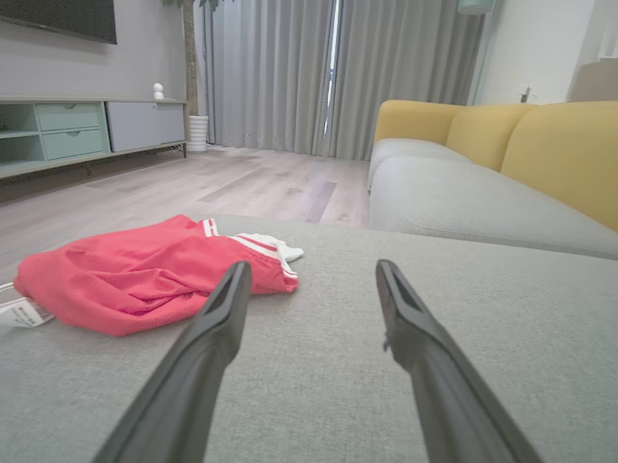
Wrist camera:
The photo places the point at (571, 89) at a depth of 1.59 meters.
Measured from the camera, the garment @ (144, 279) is 0.29 meters away.
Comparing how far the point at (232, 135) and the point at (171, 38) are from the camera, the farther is the point at (232, 135).
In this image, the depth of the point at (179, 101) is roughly 2.73 meters.
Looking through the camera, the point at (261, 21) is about 3.46 meters away.
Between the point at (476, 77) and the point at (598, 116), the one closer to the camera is the point at (598, 116).
